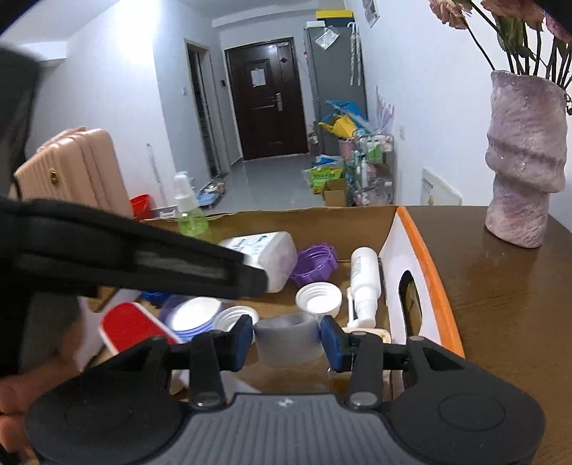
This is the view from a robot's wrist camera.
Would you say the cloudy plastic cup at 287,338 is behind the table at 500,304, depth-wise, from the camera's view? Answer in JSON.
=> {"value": false}
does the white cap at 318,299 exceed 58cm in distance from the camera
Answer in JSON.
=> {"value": false}
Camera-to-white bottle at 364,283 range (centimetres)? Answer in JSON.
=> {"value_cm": 23}
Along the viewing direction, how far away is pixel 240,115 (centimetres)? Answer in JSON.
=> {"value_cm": 414}
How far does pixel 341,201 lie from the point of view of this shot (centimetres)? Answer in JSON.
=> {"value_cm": 195}
